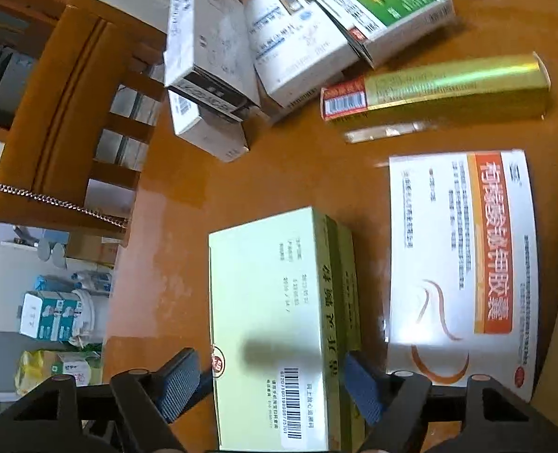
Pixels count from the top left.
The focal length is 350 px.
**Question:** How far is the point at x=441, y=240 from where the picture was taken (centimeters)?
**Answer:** 16.5 cm

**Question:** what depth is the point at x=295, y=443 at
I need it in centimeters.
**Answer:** 13.8 cm

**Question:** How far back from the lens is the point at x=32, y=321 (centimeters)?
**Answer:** 119.4 cm

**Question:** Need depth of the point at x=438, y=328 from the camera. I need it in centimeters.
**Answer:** 15.6 cm

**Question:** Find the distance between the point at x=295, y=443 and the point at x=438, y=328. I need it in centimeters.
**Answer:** 8.9 cm

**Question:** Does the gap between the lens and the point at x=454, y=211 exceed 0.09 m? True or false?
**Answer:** True

